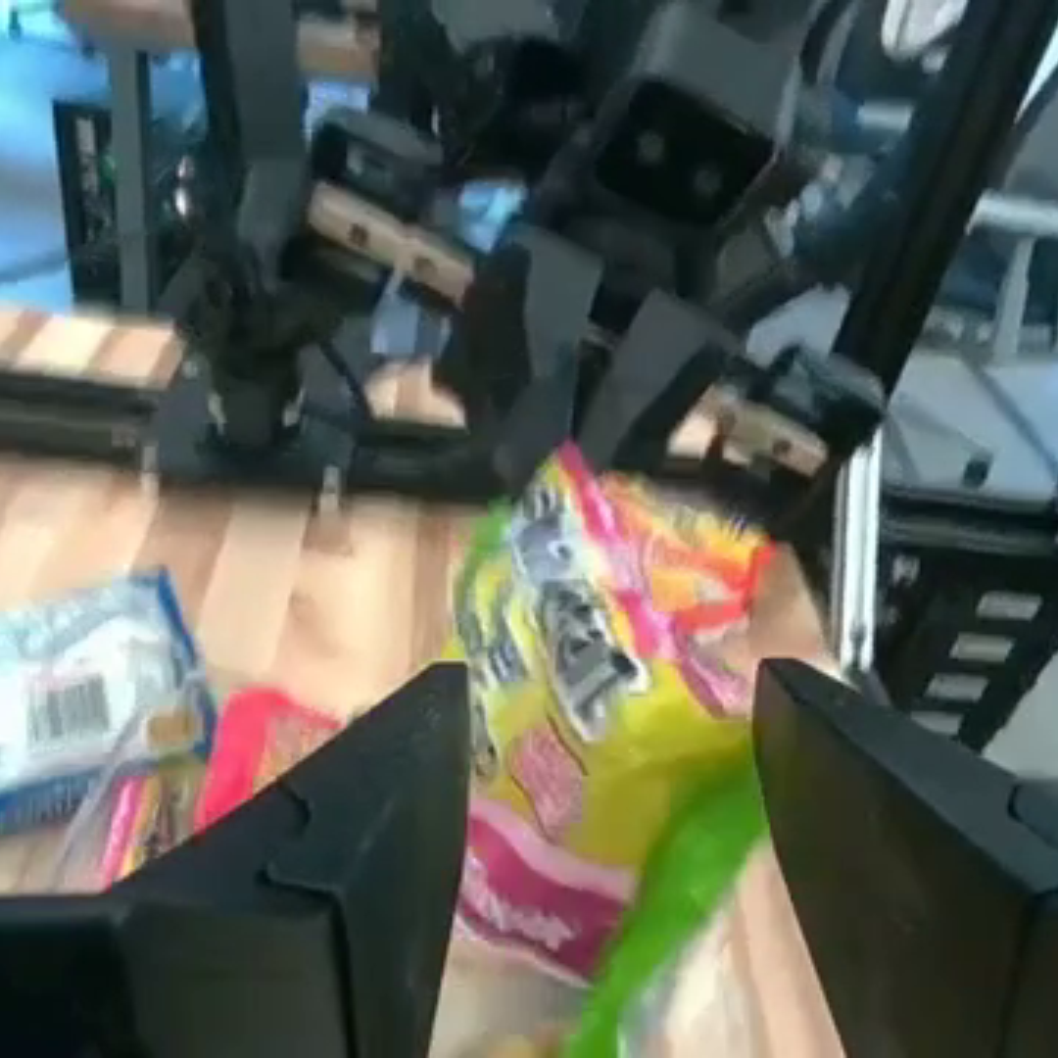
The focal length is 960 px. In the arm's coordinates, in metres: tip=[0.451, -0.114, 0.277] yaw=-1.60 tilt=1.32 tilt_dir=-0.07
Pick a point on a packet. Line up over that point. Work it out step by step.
Packet: at (580, 662)
Spot straight below the gripper: (581, 859)
Error right in the image ≈ -0.002 m
Error up in the image ≈ 0.023 m
Image right, in the arm's axes = (cos(yaw), sin(yaw)) = (cos(-1.60), sin(-1.60)) = (-0.029, -1.000)
Image up, in the arm's axes = (-sin(yaw), cos(yaw)) = (1.000, -0.029)
Move = error right × image right + error up × image up = -0.002 × (-0.029, -1.000) + 0.023 × (1.000, -0.029) = (0.023, 0.001) m
Goal = tip + move = (0.451, -0.114) + (0.023, 0.001) = (0.474, -0.113) m
Distance to move = √(0.023² + 0.001²) = 0.023 m
Lined up already (within 0.02 m)? 0.023 ≥ 0.02, so no
